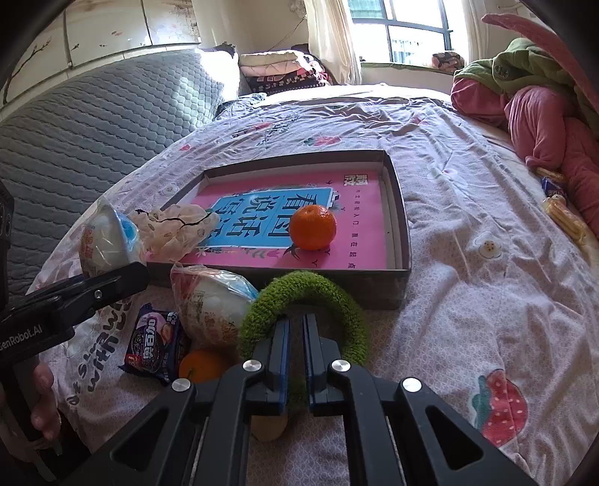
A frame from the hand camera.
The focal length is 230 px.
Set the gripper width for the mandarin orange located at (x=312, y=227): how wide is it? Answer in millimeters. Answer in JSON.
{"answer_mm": 40}

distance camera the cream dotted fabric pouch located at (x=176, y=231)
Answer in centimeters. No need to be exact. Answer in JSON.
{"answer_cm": 21}

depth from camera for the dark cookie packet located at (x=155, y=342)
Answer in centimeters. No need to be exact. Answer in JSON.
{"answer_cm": 15}

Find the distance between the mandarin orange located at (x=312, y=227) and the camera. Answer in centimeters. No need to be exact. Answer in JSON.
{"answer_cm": 18}

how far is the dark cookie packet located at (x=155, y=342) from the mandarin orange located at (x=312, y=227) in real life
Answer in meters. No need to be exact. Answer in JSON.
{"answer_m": 0.15}

